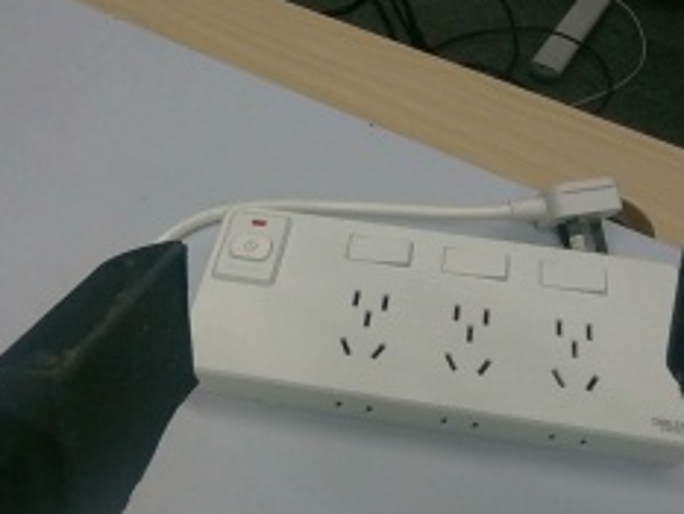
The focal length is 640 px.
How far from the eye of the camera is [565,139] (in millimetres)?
396

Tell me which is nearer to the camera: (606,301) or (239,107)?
(606,301)

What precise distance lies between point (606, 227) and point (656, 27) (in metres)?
1.379

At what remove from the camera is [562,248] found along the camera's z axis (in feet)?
1.056

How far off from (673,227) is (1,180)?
377 mm

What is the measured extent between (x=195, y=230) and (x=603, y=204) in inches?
7.98

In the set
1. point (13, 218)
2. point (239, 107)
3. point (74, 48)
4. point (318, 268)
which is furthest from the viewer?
point (74, 48)

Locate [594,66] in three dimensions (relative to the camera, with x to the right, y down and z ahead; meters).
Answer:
(0.562, -0.424, 1.377)

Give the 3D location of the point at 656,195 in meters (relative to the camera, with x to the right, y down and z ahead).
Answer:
(0.187, -0.037, 0.370)

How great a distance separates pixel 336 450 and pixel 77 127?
24.3 centimetres

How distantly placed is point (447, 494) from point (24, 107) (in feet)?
1.063

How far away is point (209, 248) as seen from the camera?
1.067 feet

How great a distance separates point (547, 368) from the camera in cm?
25.9

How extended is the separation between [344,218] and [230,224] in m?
0.060

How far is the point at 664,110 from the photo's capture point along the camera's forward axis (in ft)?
4.257

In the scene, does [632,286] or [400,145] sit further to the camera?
[400,145]

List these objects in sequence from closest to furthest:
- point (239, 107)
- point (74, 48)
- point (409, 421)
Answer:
point (409, 421) < point (239, 107) < point (74, 48)

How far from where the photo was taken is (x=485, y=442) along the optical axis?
0.269 meters

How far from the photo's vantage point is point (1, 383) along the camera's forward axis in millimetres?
66

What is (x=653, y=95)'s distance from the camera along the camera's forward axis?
1324 millimetres

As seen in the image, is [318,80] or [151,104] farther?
[318,80]

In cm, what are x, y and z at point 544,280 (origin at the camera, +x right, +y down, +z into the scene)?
(9.1, 1.0, 28.2)

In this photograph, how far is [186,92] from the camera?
393mm
